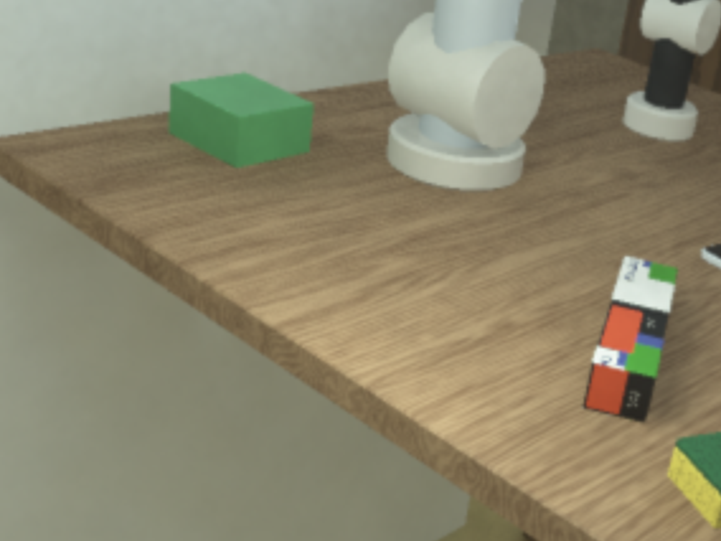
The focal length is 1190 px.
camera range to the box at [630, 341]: 819 mm
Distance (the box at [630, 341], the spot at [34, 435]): 834 mm
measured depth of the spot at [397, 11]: 1537 mm
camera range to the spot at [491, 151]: 1146 mm
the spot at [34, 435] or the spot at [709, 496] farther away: the spot at [34, 435]
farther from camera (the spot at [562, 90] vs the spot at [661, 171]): the spot at [562, 90]
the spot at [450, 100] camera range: 1108 mm
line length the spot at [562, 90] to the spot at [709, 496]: 865 mm
